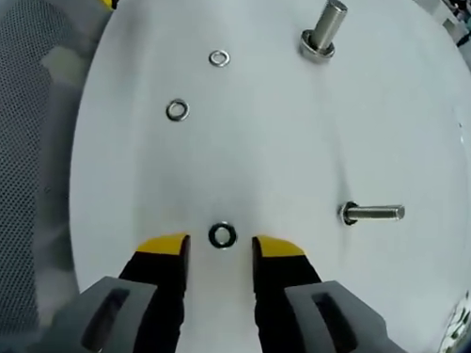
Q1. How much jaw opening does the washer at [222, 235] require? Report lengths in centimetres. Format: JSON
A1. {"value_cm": 1.9}

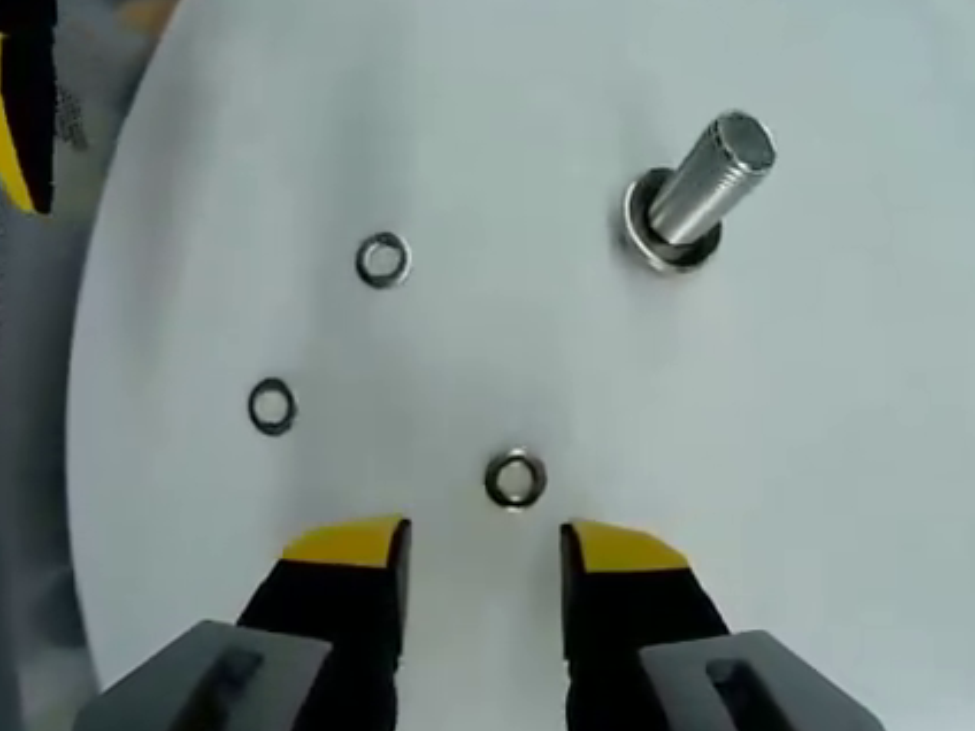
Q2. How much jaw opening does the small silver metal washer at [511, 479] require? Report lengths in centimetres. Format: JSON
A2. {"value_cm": 1.9}

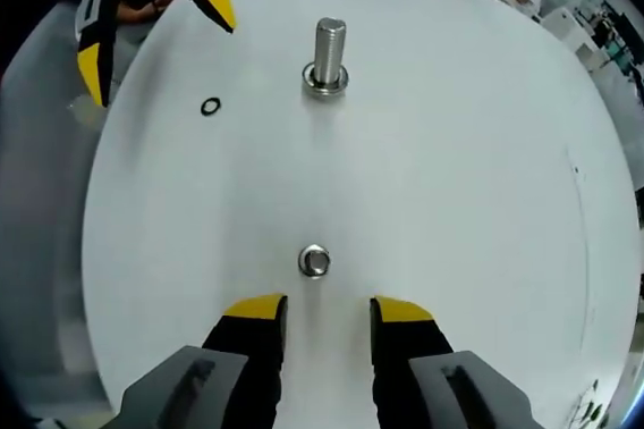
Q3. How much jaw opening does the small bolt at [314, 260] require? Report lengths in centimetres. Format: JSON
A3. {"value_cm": 2.0}

